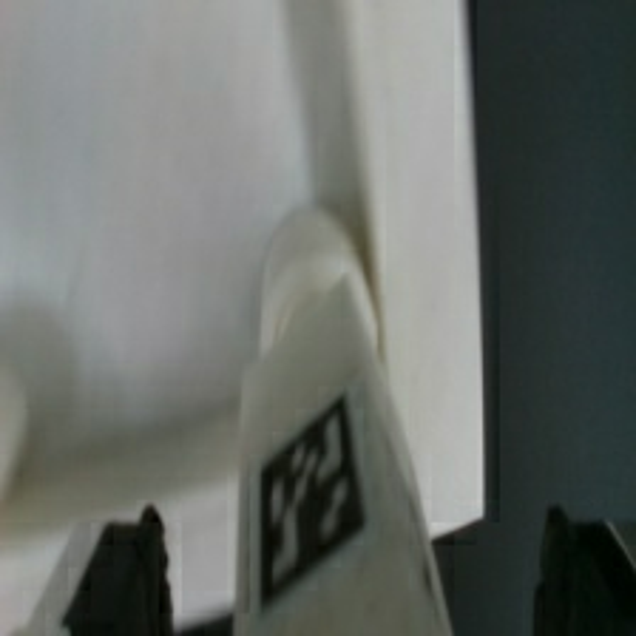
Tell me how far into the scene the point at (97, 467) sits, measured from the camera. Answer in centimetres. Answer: 15.3
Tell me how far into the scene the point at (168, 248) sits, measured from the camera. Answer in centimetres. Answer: 14.5
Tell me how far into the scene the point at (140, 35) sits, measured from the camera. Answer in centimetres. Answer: 13.0
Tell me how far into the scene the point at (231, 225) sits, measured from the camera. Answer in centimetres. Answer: 14.4
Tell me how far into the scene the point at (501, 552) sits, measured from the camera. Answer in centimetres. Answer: 18.4
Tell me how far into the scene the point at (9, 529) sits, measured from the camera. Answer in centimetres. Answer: 14.2
